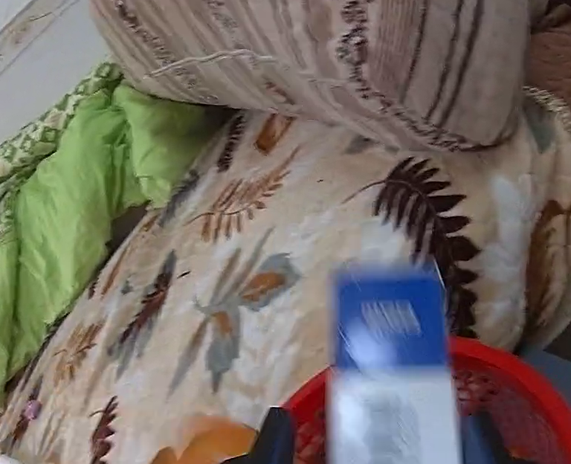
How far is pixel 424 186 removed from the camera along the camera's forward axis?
1.127 ft

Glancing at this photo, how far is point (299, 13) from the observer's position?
0.299 m

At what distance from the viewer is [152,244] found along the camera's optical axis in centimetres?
66.8

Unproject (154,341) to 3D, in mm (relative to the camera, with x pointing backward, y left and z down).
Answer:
(-463, 143, 111)

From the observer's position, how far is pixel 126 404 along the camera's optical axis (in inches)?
16.42

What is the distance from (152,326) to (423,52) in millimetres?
397

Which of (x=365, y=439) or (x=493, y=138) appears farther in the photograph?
(x=493, y=138)

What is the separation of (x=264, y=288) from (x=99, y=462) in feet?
0.789

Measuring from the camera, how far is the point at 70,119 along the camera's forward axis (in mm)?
905

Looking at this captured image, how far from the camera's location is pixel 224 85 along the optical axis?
2.044 feet

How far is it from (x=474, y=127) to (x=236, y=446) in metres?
0.279

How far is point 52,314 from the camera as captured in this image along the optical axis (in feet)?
2.642

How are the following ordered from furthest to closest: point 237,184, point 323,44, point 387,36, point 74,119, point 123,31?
1. point 74,119
2. point 123,31
3. point 237,184
4. point 323,44
5. point 387,36

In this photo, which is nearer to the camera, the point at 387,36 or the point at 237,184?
the point at 387,36

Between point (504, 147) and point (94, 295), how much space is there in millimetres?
674

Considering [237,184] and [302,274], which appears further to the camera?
[237,184]

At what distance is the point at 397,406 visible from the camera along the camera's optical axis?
0.108 metres

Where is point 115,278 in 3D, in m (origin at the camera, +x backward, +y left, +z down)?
(-0.718, 0.283, 0.068)

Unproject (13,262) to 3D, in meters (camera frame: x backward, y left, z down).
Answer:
(-0.806, 0.557, 0.038)

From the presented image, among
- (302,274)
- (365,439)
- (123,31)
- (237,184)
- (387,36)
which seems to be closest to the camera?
(365,439)

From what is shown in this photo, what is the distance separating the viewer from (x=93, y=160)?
81.7 centimetres

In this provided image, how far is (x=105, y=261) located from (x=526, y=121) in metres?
0.760

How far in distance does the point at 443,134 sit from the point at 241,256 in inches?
9.40
